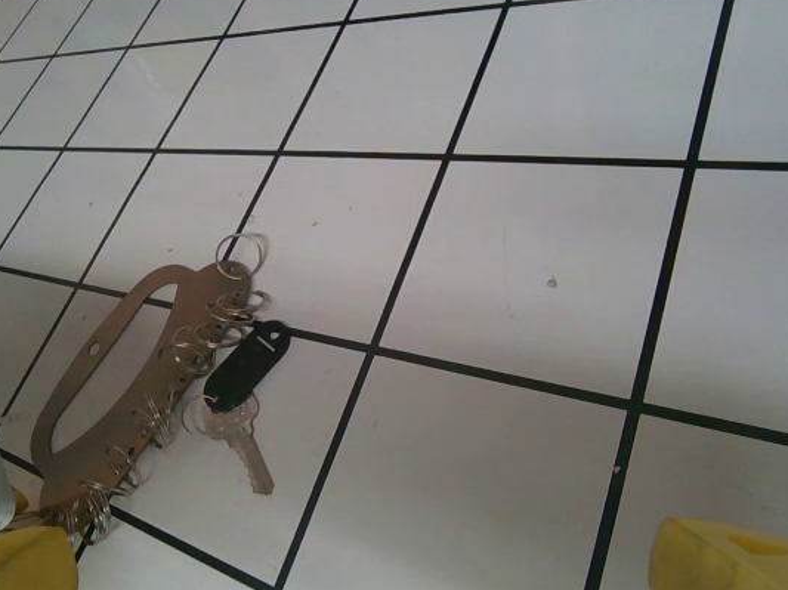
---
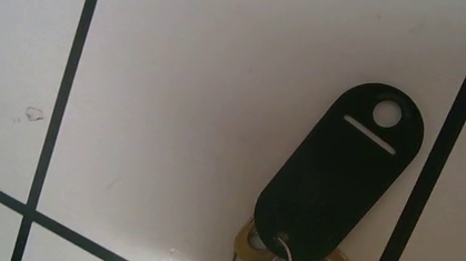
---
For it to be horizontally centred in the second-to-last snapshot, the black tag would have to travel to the right.
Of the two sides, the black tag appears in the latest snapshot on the right.
